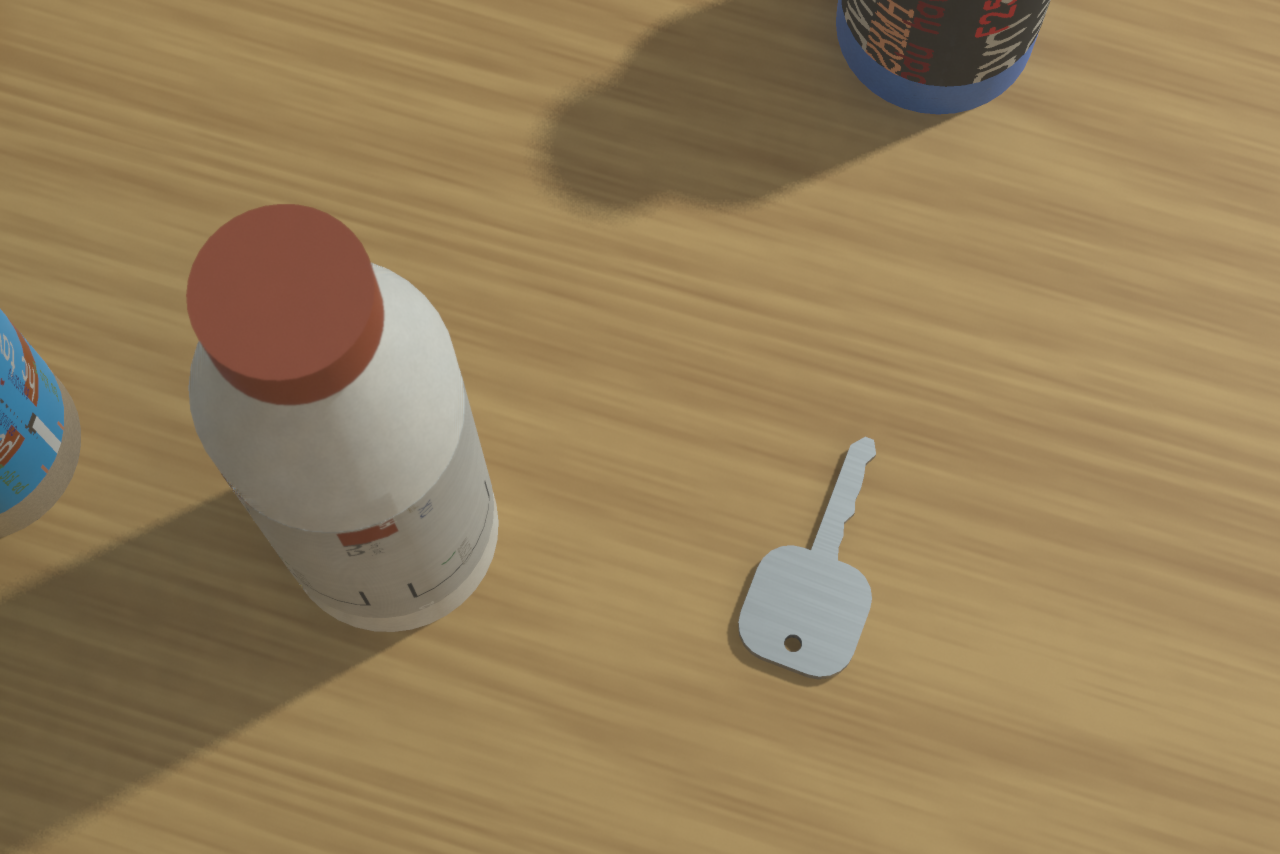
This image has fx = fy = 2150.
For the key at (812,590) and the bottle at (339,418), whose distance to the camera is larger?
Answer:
The key.
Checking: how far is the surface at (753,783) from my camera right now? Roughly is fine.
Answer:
About 47 cm.
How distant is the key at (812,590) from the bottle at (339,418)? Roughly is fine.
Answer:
About 15 cm.
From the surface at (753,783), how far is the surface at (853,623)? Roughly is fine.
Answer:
About 4 cm.
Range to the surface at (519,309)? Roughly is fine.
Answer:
About 50 cm.
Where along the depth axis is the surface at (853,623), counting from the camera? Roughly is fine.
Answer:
About 47 cm.
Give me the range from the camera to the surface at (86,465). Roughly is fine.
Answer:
About 49 cm.
